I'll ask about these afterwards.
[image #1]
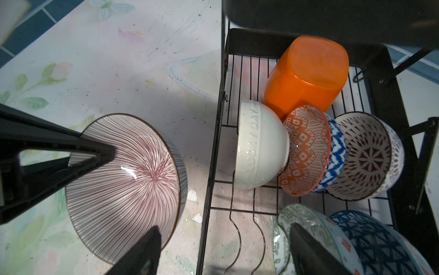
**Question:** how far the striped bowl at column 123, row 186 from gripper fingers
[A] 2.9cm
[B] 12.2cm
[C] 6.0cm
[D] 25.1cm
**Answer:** [B]

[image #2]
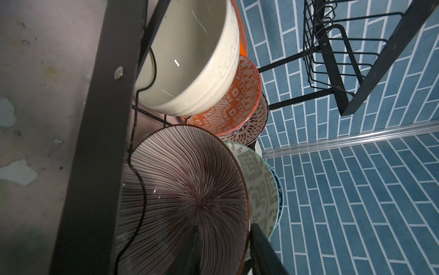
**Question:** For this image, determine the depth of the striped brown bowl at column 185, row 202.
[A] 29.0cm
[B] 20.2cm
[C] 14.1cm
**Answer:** [C]

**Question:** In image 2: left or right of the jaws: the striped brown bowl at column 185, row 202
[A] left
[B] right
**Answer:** [A]

